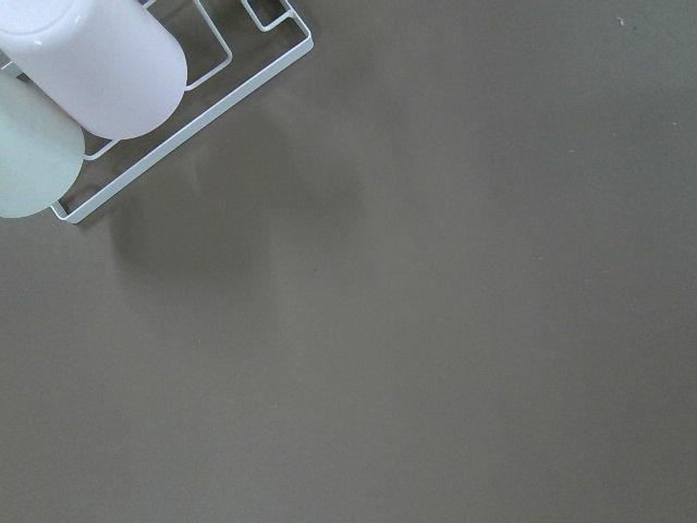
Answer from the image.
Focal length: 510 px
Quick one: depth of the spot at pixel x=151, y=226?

37.4 cm

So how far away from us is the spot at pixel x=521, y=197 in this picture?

35.7 cm

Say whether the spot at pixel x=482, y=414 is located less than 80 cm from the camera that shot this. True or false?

true

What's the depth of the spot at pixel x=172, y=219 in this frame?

37.4 cm

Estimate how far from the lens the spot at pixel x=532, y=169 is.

35.9 cm

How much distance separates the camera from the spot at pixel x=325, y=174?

36.9 cm

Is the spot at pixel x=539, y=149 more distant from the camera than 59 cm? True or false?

false

